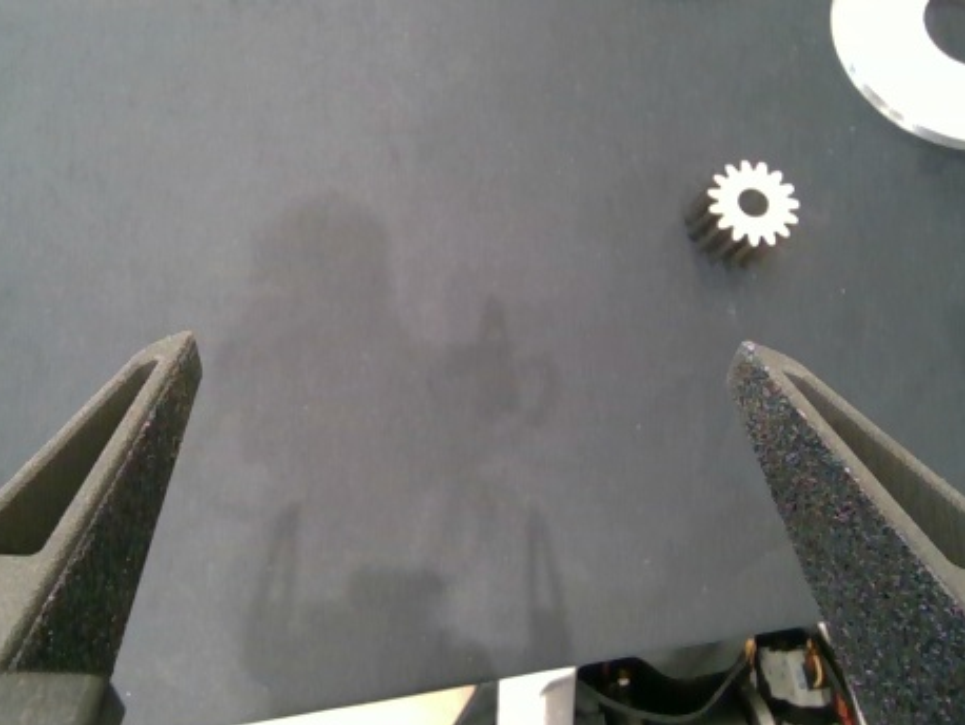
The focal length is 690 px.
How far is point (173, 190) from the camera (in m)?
0.329
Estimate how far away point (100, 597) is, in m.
0.083
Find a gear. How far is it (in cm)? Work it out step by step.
Pixel: (738, 220)
Opposite edges: (715, 256), (777, 171)
Size in the image = √((777 - 715)² + (256 - 171)²) = 105 px
True size ≈ 4.7 cm
Depth = focal length · true size / size in the image = 690 · 4.7 / 105 = 30.9 cm
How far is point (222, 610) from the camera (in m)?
0.287
